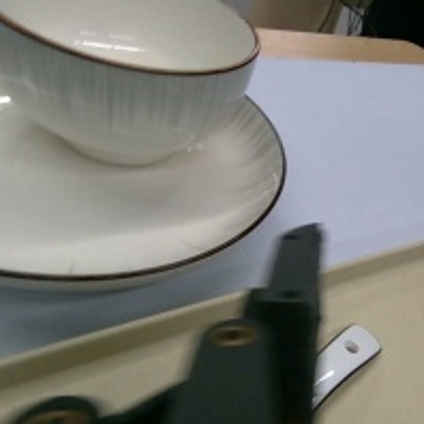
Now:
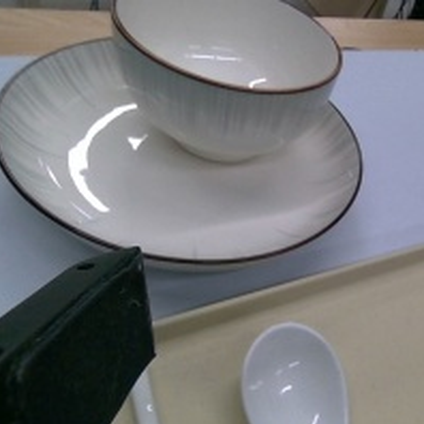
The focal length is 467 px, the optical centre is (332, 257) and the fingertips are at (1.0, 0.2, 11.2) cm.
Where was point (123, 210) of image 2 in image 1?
out of view
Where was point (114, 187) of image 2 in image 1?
out of view
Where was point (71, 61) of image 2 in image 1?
out of view
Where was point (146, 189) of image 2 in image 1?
[16, 195]
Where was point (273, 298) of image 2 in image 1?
[167, 324]
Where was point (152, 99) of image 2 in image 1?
[20, 85]
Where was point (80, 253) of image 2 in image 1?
out of view
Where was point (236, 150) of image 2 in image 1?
[132, 148]
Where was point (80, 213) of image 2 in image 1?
out of view
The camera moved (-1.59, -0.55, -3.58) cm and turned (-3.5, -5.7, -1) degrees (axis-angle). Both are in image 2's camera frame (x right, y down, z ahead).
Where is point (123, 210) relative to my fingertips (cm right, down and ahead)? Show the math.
In image 1: out of view, so can't triangulate
Estimated depth ≈ 22.5 cm
Right of the camera = (x - centre x) × depth / focal length = (123 - 332) × 22.5 / 467 = -10.1 cm
Down from the camera = (y - centre y) × depth / focal length = (210 - 257) × 22.5 / 467 = -2.3 cm
From the fingertips = (right, down, depth) - fingertips = (-10.1, -2.3, 22.5) - (1.0, 0.2, 11.2) = (-11.1, -2.5, 11.3) cm
Would the fingertips close on that exact spot? no
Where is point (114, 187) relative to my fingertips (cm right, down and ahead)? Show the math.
In image 1: out of view, so can't triangulate
Estimated depth ≈ 23.3 cm
Right of the camera = (x - centre x) × depth / focal length = (114 - 332) × 23.3 / 467 = -10.9 cm
Down from the camera = (y - centre y) × depth / focal length = (187 - 257) × 23.3 / 467 = -3.5 cm
From the fingertips = (right, down, depth) - fingertips = (-10.9, -3.5, 23.3) - (1.0, 0.2, 11.2) = (-11.9, -3.7, 12.1) cm
Would the fingertips close on that exact spot? no
